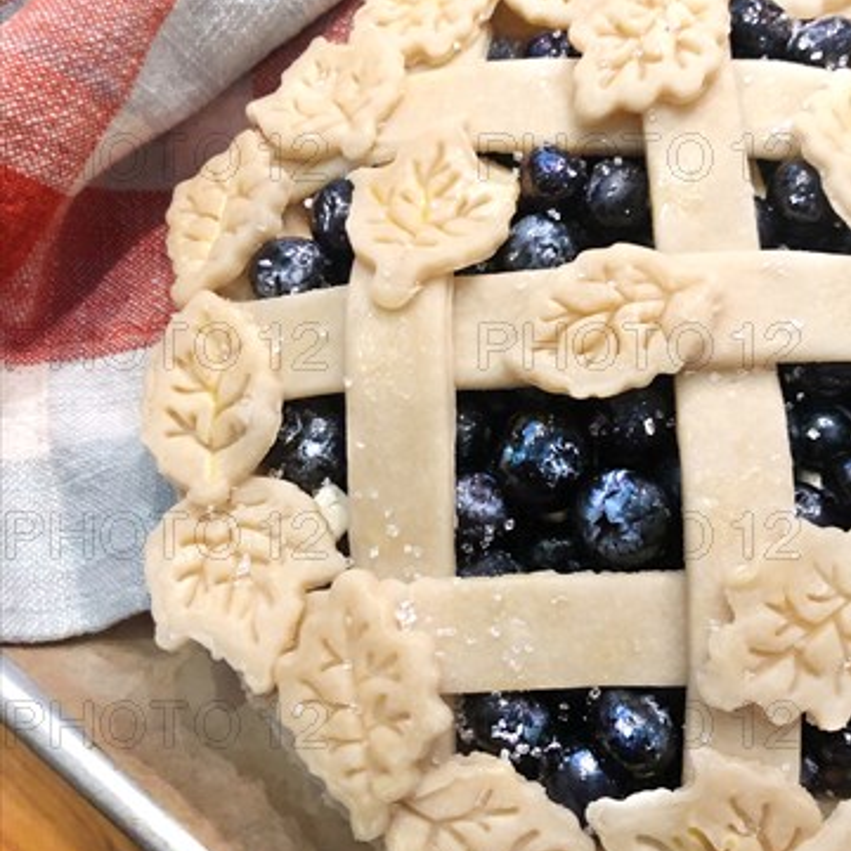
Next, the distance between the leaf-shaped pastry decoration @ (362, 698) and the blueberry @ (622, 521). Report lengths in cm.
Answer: 5.1 cm
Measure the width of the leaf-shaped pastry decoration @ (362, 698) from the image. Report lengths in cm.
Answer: 2.5 cm
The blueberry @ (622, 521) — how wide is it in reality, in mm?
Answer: 16 mm
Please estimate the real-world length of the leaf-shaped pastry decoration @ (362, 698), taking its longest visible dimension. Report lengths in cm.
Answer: 4.2 cm
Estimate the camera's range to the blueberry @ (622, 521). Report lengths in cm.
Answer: 31.7 cm
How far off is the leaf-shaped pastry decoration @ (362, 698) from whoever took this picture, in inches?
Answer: 12.9 in
